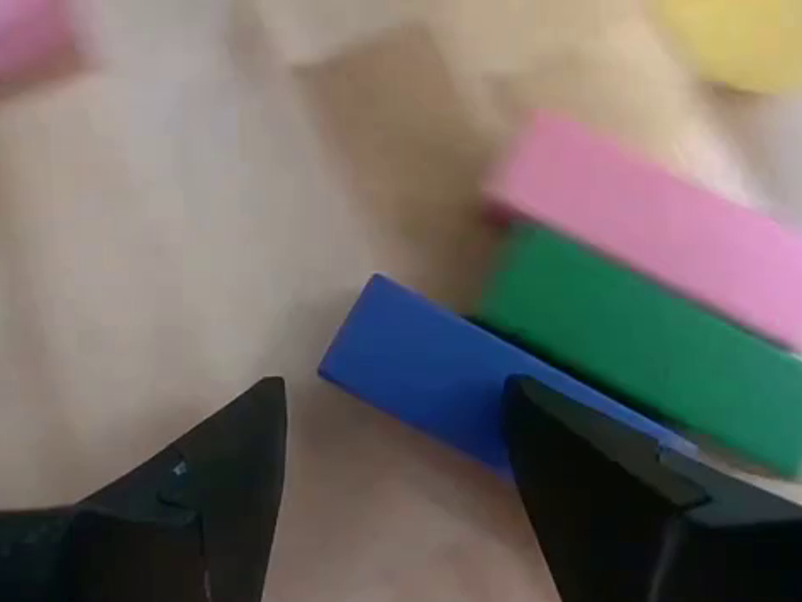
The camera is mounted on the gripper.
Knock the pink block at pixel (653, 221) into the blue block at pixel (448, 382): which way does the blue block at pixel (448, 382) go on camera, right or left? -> Left
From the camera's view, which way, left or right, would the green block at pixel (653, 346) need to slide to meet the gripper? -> Left
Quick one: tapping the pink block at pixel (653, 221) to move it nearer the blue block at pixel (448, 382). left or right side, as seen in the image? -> Right
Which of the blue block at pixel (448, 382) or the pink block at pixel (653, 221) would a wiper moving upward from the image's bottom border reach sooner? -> The blue block
